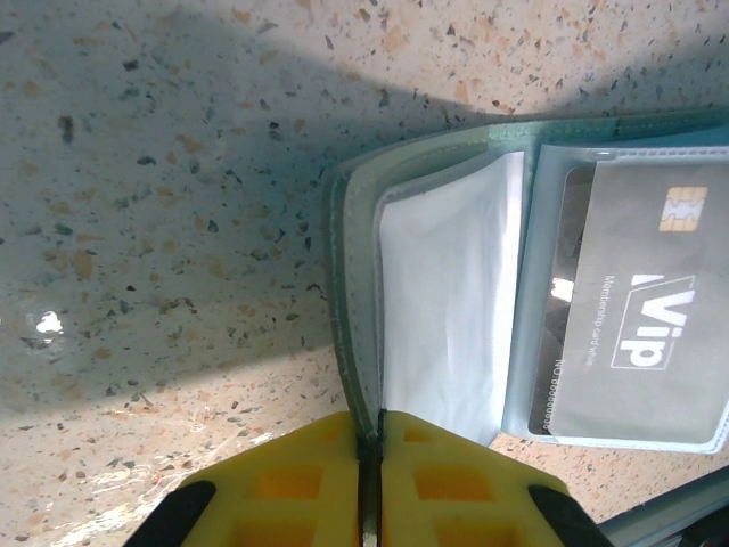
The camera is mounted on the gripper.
Depth estimate for the grey credit card seen at (644, 319), please. No need to be exact.
130 millimetres
How far away from the viewer does point (209, 394) sit? No need to be exact.
105 millimetres
How far is point (481, 466) from where the picture was taken? No need to be exact.
68 millimetres
Depth-wise, which is further back, point (542, 228) or point (305, 433)?
point (542, 228)
